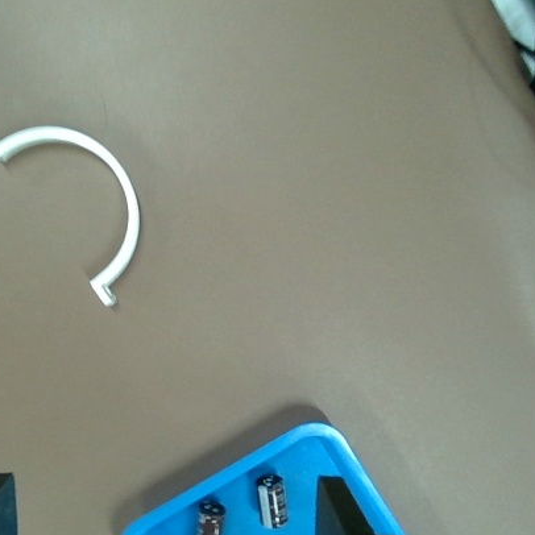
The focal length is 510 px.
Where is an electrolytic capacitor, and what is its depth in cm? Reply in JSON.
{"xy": [270, 485], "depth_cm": 53.0}
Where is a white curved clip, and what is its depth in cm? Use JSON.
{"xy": [1, 149], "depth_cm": 47.5}
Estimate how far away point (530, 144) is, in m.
0.494
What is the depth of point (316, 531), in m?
0.147
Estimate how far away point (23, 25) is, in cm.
48.1
